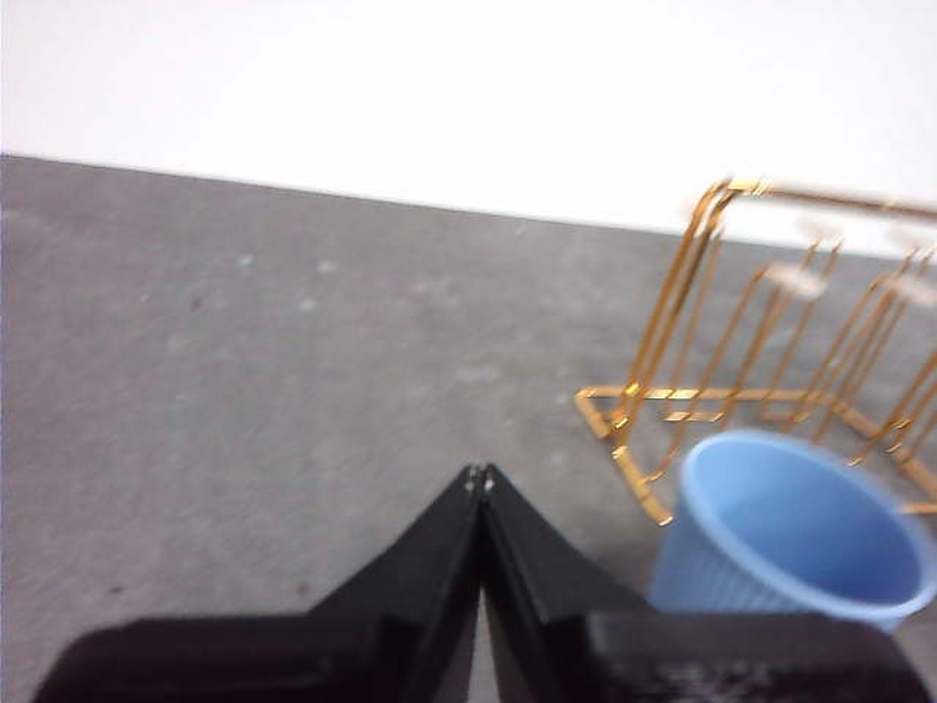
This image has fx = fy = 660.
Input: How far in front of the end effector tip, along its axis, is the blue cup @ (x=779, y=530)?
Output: 11.3 centimeters
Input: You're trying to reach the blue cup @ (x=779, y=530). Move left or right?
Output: right
